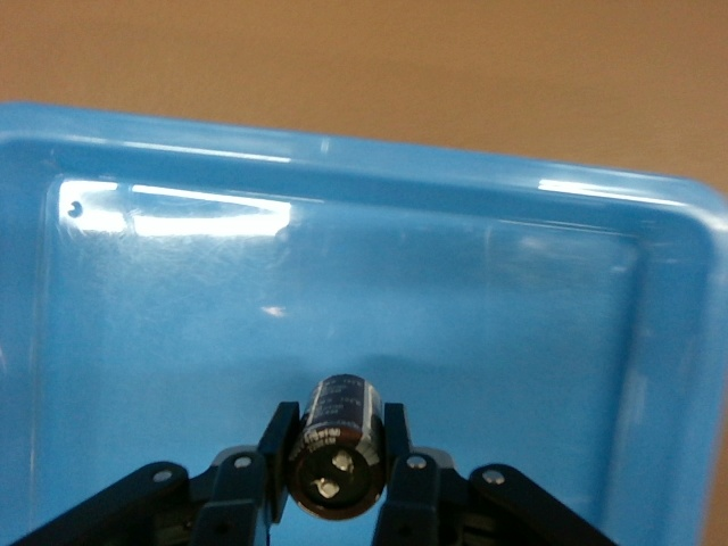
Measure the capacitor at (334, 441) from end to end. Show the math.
Physical span ≈ 4.8 cm
Edges: (331, 377), (338, 519)
Span in pixels = sqrt((338 - 331)^2 + (519 - 377)^2) = 142 px
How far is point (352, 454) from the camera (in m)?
0.127
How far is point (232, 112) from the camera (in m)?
0.198
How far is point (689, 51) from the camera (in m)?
0.204
